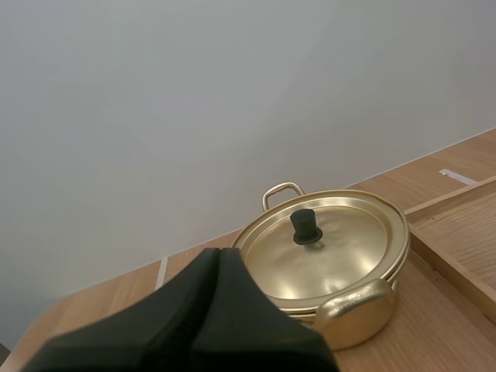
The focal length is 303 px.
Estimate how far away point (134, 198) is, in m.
0.455
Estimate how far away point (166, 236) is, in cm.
48.9
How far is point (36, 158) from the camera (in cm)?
41.0
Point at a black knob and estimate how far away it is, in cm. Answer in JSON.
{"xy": [306, 226], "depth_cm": 26.9}
